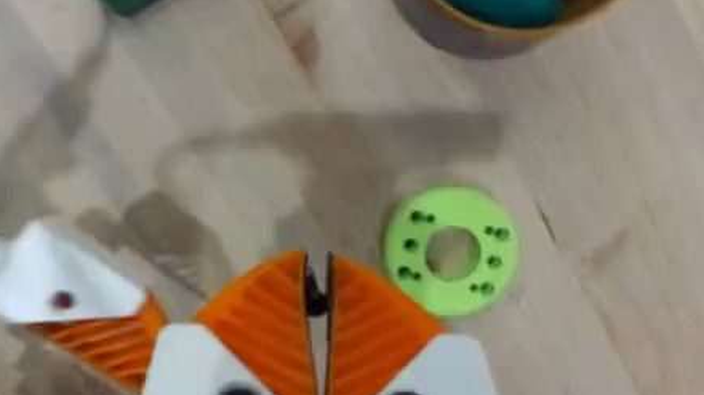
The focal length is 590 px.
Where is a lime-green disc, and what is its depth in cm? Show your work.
Pixel: (461, 208)
Endpoints: (401, 206), (501, 290)
Size in pixels = √((501 - 401)² + (290 - 206)²) = 131 px
Real size ≈ 9.1 cm
Distance from the camera = focal length × real size / size in pixels = 590 × 9.1 / 131 = 41.0 cm
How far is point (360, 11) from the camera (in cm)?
37.7
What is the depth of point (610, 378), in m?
0.433
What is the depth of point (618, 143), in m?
0.398
